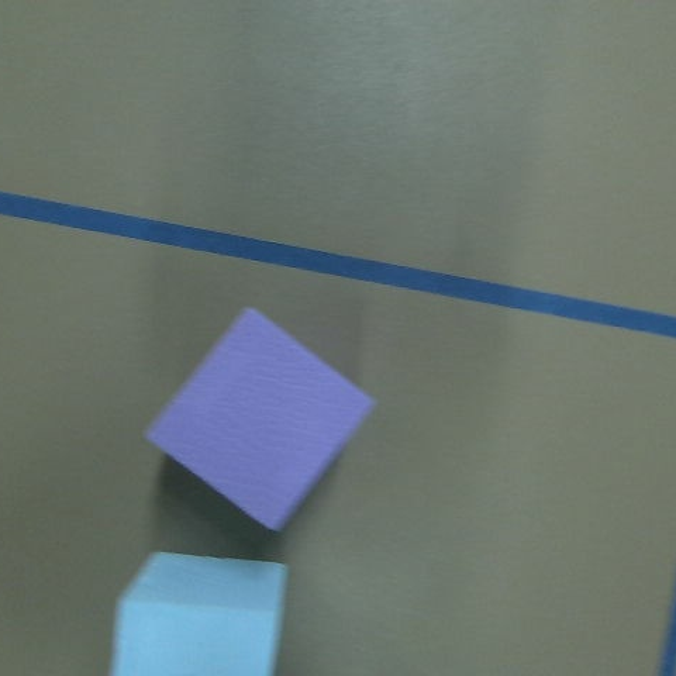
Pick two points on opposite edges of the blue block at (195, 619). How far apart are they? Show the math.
Actual size ≈ 5.9 cm
Edges: (118, 612), (280, 627)
Apparent size = √((280 - 118)² + (627 - 612)²) = 163 px
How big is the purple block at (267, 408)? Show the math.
Actual size ≈ 6.1 cm
Edges: (210, 484), (310, 352)
Apparent size = √((310 - 210)² + (484 - 352)²) = 166 px
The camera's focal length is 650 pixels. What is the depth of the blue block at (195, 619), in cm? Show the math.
Distance = focal length · actual size / apparent size = 650 · 5.9 / 163 = 23.5 cm
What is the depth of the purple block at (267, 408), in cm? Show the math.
Distance = focal length · actual size / apparent size = 650 · 6.1 / 166 = 23.9 cm
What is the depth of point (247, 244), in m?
0.303
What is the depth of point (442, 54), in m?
0.312
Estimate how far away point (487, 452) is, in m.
0.309
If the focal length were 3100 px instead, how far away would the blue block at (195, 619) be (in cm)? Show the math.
Distance = focal length · actual size / apparent size = 3100 · 5.9 / 163 = 112.2 cm
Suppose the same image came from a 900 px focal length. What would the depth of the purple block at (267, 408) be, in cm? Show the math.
Distance = focal length · actual size / apparent size = 900 · 6.1 / 166 = 33.1 cm
